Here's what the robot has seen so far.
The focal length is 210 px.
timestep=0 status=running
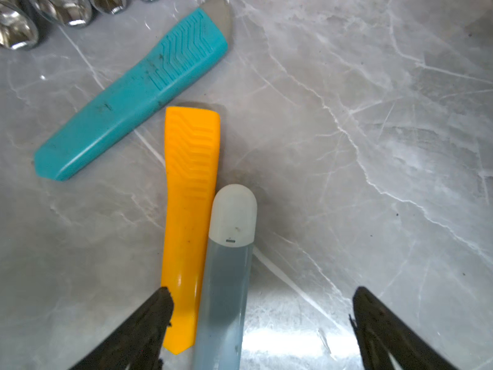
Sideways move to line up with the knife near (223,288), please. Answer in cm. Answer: left by 2.2
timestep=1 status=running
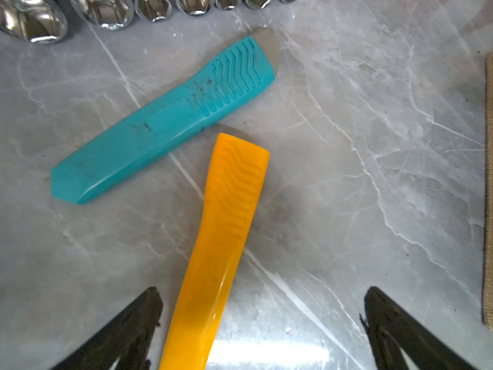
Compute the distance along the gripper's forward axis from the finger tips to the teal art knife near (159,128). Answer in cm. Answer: 5.5
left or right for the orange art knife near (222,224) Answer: left
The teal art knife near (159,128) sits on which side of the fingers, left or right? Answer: left
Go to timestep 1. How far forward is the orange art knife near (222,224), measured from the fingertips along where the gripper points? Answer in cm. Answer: 3.3
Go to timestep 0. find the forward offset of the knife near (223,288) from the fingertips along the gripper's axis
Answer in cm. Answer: 1.8
